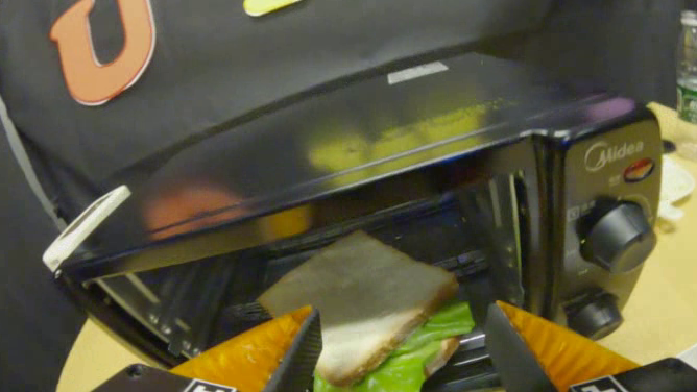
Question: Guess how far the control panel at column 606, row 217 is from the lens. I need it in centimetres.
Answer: Approx. 10.7 cm

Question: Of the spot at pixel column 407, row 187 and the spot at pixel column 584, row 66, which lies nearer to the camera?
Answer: The spot at pixel column 407, row 187

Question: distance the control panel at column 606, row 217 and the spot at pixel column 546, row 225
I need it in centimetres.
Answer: Approx. 2.8 cm

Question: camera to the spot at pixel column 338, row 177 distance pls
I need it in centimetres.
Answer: Approx. 12.8 cm

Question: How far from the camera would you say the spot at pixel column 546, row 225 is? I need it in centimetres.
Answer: Approx. 11.9 cm

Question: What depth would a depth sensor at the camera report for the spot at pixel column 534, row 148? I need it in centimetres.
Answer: Approx. 10.6 cm

